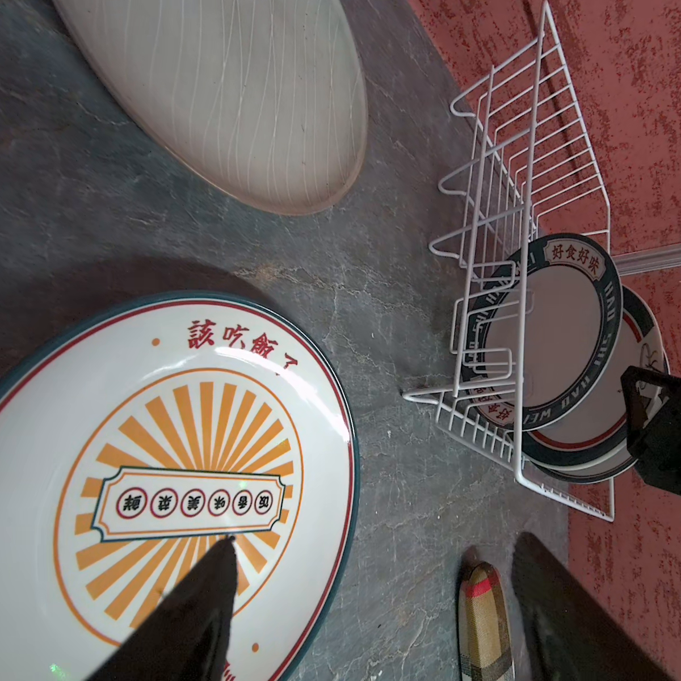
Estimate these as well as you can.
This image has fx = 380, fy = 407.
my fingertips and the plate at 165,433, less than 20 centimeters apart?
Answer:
Yep.
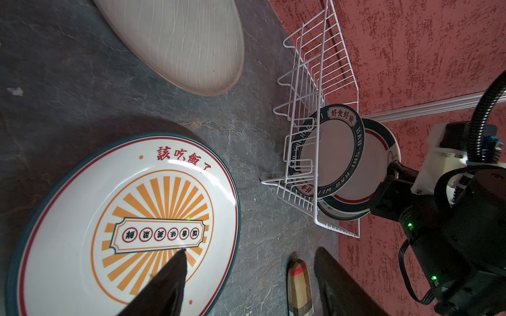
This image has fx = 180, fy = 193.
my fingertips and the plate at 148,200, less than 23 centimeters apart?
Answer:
Yep.
